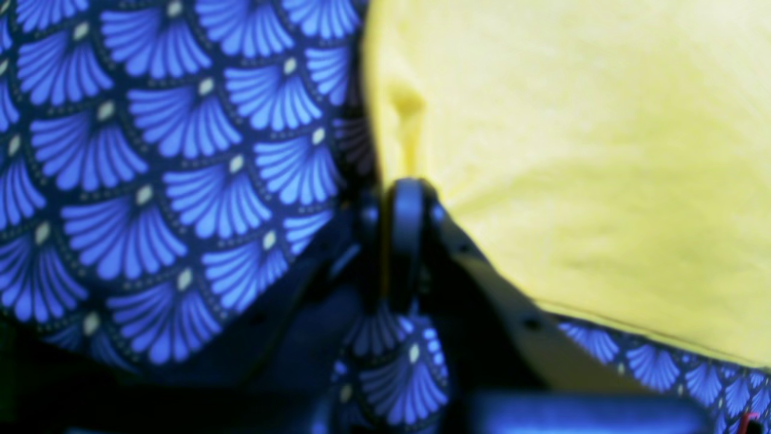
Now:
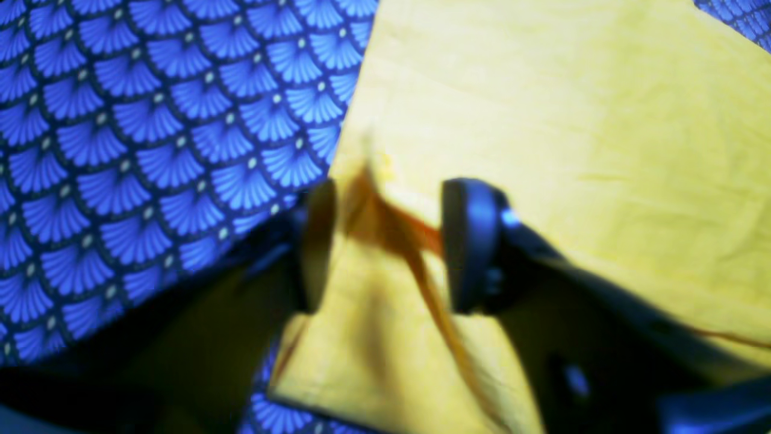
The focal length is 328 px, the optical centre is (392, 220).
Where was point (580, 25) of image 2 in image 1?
out of view
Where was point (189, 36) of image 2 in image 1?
out of view
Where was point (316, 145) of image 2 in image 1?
out of view
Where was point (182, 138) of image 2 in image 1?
out of view
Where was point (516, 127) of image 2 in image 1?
out of view
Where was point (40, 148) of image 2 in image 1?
out of view
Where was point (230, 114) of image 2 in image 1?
out of view
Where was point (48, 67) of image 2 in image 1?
out of view
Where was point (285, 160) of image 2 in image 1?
out of view
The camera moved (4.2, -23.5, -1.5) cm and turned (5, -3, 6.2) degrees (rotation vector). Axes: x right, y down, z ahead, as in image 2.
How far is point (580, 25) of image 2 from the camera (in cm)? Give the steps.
Match in image 1: out of view, so can't triangulate
Estimated depth ≈ 23.8 cm
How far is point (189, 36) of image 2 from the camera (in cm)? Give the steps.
Match in image 1: out of view, so can't triangulate
Estimated depth ≈ 17.9 cm
